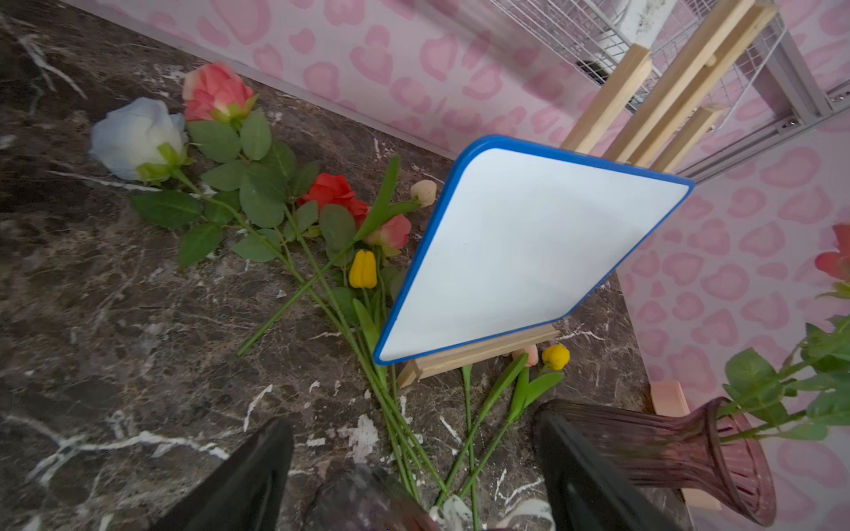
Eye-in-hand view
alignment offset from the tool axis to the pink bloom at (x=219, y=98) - 22.3 cm to the left; 9.4 cm up.
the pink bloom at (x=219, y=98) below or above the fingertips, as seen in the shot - Above.
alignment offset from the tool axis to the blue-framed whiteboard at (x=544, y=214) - 9.5 cm to the right; 2.0 cm up.
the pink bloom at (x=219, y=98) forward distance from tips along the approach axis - 32.1 cm.
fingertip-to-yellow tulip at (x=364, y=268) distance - 27.3 cm.
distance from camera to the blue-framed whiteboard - 21.8 cm.
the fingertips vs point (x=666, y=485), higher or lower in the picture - Higher.
